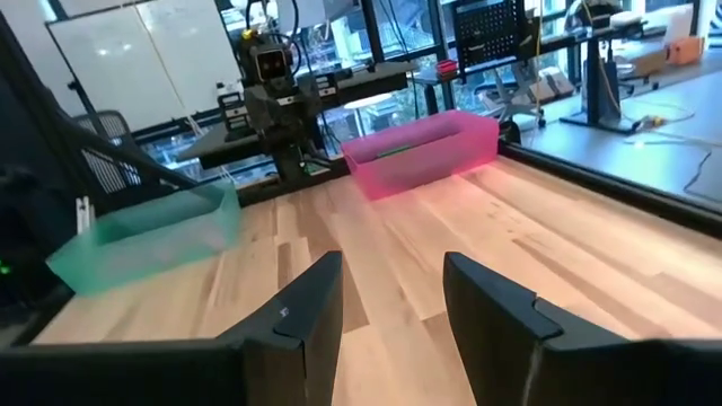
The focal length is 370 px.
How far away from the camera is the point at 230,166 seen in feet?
3.670

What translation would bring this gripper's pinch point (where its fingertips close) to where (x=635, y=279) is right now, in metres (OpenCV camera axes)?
(0.219, 0.047, 0.204)

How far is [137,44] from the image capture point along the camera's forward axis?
2738mm

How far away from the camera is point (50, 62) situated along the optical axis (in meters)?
2.643

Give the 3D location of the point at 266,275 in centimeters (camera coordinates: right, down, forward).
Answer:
(-13.0, 9.2, 46.7)

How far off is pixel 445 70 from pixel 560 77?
197.1 centimetres

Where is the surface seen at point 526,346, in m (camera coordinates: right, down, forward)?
(0.028, 0.025, 0.064)

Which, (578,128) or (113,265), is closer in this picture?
(113,265)

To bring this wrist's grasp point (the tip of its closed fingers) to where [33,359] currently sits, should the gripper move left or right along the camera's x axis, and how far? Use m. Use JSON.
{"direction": "left", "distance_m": 0.043}

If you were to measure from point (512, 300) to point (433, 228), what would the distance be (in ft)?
1.324

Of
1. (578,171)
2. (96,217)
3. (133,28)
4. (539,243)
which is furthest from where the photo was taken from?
(133,28)

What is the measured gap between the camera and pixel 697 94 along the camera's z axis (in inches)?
130.68

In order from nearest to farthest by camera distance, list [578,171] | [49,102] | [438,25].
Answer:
[578,171]
[49,102]
[438,25]

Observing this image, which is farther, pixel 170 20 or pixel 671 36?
pixel 671 36

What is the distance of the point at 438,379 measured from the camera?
0.271 meters

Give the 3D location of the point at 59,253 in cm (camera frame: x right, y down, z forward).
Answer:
(-44.6, 7.2, 52.3)

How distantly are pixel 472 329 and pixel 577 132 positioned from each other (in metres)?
3.617

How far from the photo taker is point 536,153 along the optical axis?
57.7 centimetres

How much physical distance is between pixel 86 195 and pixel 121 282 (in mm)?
231

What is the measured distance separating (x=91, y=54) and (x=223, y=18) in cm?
99.9

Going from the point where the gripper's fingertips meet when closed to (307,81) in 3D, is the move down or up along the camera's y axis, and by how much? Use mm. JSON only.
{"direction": "up", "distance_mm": 200}

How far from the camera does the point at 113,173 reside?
0.678 m

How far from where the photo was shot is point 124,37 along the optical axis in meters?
2.708

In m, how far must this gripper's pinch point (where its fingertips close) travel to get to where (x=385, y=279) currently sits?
0.299

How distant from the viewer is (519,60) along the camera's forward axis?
2.361 meters

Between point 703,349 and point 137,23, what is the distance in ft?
11.373
